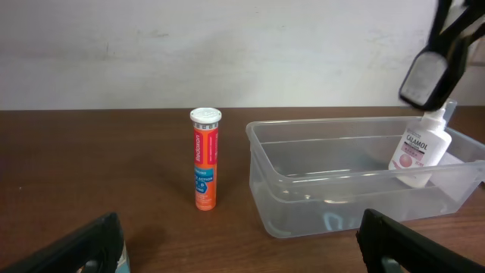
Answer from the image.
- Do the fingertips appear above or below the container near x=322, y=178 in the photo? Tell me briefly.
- The fingertips appear below the container near x=322, y=178 in the photo.
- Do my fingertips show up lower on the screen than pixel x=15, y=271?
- No.
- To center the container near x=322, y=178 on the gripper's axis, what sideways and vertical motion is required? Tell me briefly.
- It's 8.2 centimeters right and 7.7 centimeters down.
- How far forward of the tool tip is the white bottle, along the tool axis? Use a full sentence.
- The white bottle lies ahead of the gripper tips, along the gripper axis, by 25.7 centimeters.
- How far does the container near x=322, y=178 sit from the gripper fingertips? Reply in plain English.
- Straight-line range from the fingertips to the container near x=322, y=178: 17.8 centimeters.
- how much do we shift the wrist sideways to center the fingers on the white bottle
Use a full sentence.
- To line the gripper up with the white bottle, it needs to move 27.4 centimeters right.
